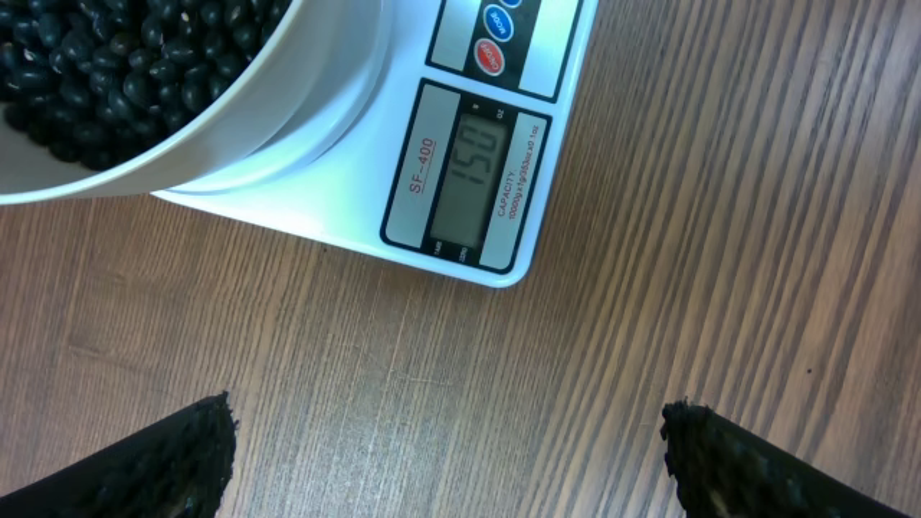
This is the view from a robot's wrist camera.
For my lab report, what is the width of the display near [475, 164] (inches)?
0.8 in
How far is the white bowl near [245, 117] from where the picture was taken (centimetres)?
11.5 cm
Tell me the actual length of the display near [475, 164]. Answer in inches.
2.0 in
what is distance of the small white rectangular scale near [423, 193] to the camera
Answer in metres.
0.187 m
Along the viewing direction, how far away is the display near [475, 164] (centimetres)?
18.8 cm
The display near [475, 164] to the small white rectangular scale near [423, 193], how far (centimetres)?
2.4 cm
